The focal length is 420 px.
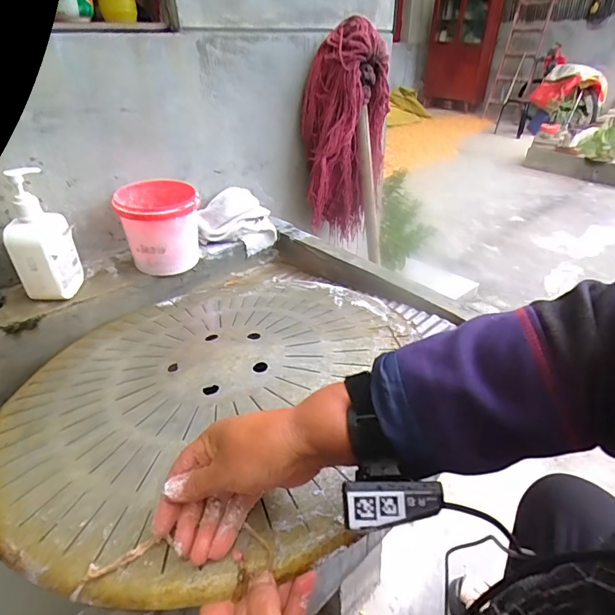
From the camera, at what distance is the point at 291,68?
888mm

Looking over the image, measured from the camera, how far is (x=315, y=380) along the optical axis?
491 mm

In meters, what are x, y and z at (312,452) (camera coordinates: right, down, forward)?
(0.004, 0.104, 0.304)

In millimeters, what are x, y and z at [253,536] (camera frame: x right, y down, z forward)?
(-43, 186, 343)

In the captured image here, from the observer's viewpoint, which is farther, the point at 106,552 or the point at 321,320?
the point at 321,320

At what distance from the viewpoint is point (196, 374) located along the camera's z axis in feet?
1.659

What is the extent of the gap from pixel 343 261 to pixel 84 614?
59.1 cm

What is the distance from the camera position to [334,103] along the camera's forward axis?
2.930 ft

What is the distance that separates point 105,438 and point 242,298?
31.1 cm

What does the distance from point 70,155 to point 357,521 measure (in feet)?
2.249

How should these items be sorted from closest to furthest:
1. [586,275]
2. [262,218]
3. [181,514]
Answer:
1. [181,514]
2. [262,218]
3. [586,275]

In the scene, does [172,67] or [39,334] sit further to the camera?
[172,67]

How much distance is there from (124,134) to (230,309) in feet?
1.188

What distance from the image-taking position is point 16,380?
0.662 metres

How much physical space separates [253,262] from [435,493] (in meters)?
0.658

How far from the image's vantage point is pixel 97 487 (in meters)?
0.387

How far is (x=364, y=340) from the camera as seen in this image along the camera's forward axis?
1.813ft

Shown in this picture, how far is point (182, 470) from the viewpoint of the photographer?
344 mm

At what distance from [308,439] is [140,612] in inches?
6.94

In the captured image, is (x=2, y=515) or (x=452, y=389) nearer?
(x=452, y=389)

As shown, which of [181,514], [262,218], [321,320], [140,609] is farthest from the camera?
[262,218]

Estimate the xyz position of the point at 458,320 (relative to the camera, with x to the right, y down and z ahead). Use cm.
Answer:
(22.0, 1.8, 60.6)

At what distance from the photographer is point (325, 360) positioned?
1.704 ft
